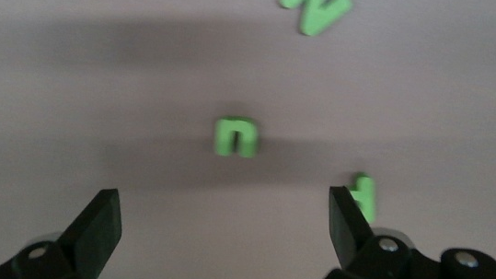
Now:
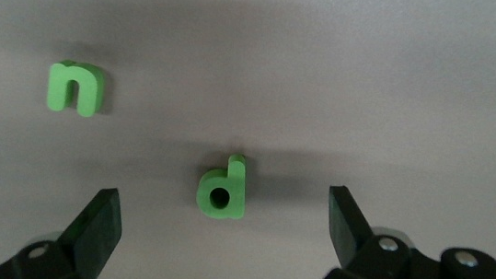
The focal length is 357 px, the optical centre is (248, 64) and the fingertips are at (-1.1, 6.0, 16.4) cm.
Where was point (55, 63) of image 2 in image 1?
[220, 119]
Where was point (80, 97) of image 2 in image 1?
[242, 143]
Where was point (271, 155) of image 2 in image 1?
[387, 170]
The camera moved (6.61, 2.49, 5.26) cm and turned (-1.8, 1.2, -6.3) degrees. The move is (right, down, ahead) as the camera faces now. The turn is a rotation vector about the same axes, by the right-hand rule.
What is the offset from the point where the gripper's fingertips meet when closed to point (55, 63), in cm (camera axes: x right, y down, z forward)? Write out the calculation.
Same point in image 1: (220, 119)
Lens distortion: small
With the camera's turn undone = (220, 119) rotated by (1.8, -1.2, 6.3) degrees = (207, 104)
Parallax in x = 207 - 55 = 152 px
Pixels from centre = 207 - 248 = -41 px
Depth = (focal length × move right - pixels from centre × move ahead) / parallax = (357 × 6.61 - (-41) × 5.26) / 152 = (2359.77 - (-215.66)) / 152 = 2575.43 / 152 = 16.9 cm
Right of the camera = (x - centre x) × depth / focal length = (55 - 248) × 16.9 / 357 = -9.1 cm
Down from the camera = (y - centre y) × depth / focal length = (63 - 64) × 16.9 / 357 = 0.0 cm
Offset = (right, down, depth) - fingertips = (-9.1, 0.0, 16.9) - (-1.1, 6.0, 16.4) = (-8.0, -6.0, 0.5) cm
Would closing now pinch that exact spot? no
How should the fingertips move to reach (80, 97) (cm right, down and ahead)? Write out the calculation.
Same point in image 1: (242, 143)
Lens distortion: small
With the camera's turn undone = (242, 143) rotated by (1.8, -1.2, 6.3) degrees = (227, 130)
Parallax in x = 227 - 80 = 147 px
Pixels from centre = 227 - 248 = -21 px
Depth = (focal length × move right - pixels from centre × move ahead) / parallax = (357 × 6.61 - (-21) × 5.26) / 147 = (2359.77 - (-110.46)) / 147 = 2470.23 / 147 = 16.8 cm
Right of the camera = (x - centre x) × depth / focal length = (80 - 248) × 16.8 / 357 = -7.9 cm
Down from the camera = (y - centre y) × depth / focal length = (97 - 64) × 16.8 / 357 = 1.6 cm
Offset = (right, down, depth) - fingertips = (-7.9, 1.6, 16.8) - (-1.1, 6.0, 16.4) = (-6.8, -4.4, 0.4) cm
Would closing now pinch that exact spot? no
